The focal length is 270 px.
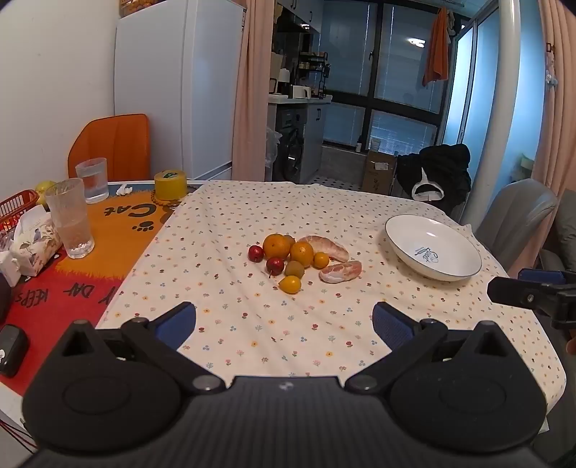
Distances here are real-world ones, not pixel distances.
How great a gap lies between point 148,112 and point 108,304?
1.02 meters

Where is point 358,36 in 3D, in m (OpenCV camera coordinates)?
(0.792, -2.243, 2.235)

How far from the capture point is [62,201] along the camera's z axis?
0.31 metres

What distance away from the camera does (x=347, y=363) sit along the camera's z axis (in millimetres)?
270

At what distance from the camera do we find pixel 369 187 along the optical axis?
2.61 meters

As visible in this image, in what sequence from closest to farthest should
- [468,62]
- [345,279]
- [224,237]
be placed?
[345,279] → [224,237] → [468,62]

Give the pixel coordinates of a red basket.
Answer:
[16, 209]

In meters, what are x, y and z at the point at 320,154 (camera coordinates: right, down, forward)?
(0.387, -0.967, 2.880)

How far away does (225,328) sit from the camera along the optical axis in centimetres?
29.8

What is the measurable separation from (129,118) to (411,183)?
55.79 inches

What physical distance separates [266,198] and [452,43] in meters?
2.71

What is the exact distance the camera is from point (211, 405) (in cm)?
5.0

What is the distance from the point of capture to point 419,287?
0.39 meters

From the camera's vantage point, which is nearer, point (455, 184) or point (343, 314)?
point (343, 314)

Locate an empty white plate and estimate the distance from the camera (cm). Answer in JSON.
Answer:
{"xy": [432, 252], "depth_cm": 47.4}

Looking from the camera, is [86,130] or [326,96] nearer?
[86,130]

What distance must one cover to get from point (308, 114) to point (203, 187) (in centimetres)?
188.6

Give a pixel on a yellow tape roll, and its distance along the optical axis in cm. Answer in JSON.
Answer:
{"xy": [170, 184], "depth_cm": 56.1}

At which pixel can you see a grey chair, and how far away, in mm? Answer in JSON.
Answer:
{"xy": [515, 216], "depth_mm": 928}

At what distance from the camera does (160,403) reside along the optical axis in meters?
0.05

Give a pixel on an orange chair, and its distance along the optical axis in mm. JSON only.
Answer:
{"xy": [113, 146], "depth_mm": 975}

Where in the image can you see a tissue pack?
[34,239]

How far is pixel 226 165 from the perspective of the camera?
1320mm
